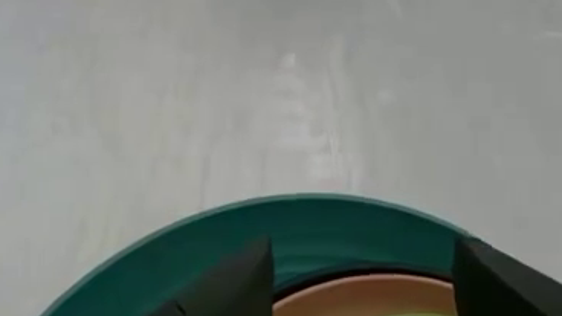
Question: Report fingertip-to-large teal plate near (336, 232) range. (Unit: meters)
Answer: roughly 0.108 m

